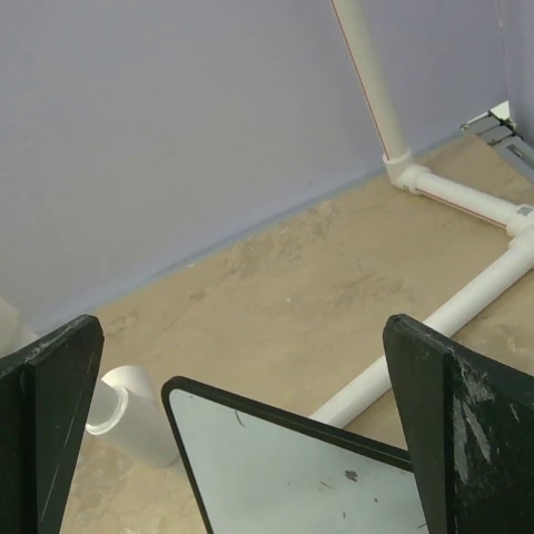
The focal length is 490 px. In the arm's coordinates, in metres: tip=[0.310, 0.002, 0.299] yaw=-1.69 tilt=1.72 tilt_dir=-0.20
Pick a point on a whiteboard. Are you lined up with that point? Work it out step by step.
Whiteboard: pixel (289, 475)
Where the gripper would land if lowered straight down: (344, 494)
Error right in the image ≈ -0.024 m
Error up in the image ≈ 0.017 m
Image right, in the arm's axes = (cos(yaw), sin(yaw)) = (cos(-1.69), sin(-1.69)) = (-0.119, -0.993)
Image up, in the arm's axes = (-sin(yaw), cos(yaw)) = (0.993, -0.119)
Move = error right × image right + error up × image up = -0.024 × (-0.119, -0.993) + 0.017 × (0.993, -0.119) = (0.020, 0.022) m
Target = tip + move = (0.310, 0.002) + (0.020, 0.022) = (0.330, 0.024) m
Length of the move = √(0.020² + 0.022²) = 0.030 m
Lined up (within 0.02 m)? 0.030 ≥ 0.02, so no
